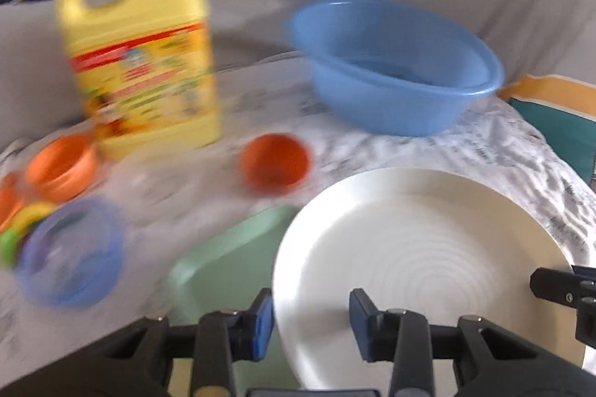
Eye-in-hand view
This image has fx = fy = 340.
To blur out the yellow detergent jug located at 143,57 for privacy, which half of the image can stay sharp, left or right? right
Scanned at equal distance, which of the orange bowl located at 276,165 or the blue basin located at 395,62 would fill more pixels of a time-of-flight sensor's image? the blue basin
